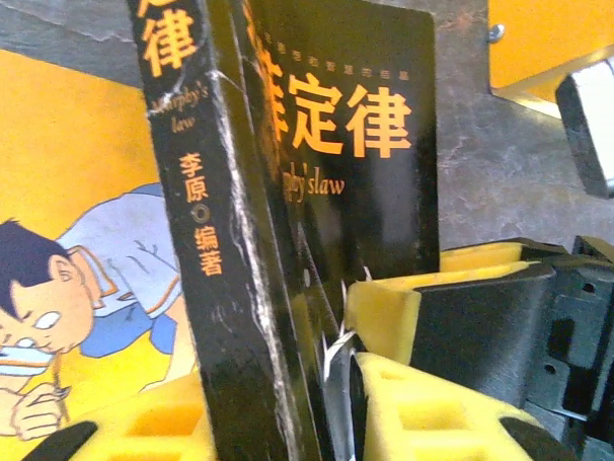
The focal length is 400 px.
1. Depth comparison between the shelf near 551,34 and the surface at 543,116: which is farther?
surface at 543,116
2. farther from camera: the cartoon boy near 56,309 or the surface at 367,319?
surface at 367,319
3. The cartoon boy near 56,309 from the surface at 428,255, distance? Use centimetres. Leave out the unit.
13.5
